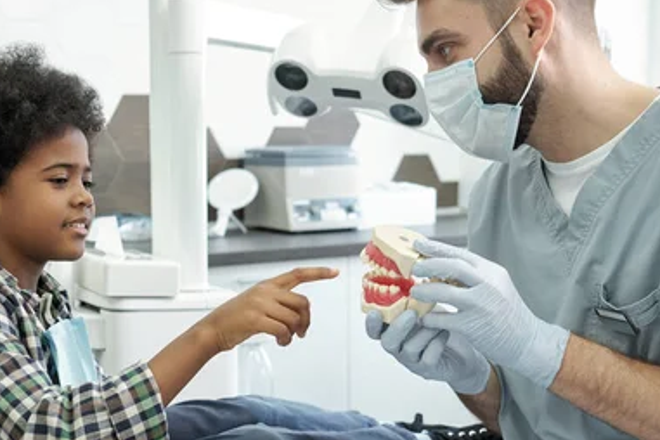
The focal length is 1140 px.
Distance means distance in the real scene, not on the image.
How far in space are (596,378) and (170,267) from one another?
996mm

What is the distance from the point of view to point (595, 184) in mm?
1425

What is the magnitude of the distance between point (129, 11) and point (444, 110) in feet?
6.46

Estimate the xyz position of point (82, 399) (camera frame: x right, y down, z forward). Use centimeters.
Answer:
(-30, 22, 135)

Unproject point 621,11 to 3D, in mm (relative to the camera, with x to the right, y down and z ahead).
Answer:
(938, -673, 3750)

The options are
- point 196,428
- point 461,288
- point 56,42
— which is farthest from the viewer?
point 56,42

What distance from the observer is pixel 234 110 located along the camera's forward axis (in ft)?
11.7

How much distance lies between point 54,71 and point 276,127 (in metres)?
1.89

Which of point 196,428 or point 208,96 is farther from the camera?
point 208,96

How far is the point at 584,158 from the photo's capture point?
1.48m

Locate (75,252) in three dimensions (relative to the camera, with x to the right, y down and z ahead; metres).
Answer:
(-0.38, 0.05, 1.68)

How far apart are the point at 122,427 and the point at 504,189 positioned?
637 mm

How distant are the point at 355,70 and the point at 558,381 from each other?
737 millimetres

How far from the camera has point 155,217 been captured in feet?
7.18

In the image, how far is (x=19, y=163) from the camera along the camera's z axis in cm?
165

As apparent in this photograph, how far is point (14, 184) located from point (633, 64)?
2.63 metres

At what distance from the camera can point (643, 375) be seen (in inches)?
50.7

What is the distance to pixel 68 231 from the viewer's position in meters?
1.65

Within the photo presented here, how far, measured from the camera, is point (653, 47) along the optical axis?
12.4 feet

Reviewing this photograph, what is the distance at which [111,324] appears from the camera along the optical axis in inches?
81.6

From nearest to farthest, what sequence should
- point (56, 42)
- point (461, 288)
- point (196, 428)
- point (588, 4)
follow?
point (461, 288) < point (588, 4) < point (196, 428) < point (56, 42)

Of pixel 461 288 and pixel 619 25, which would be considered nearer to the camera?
pixel 461 288

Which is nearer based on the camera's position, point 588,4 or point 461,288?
point 461,288
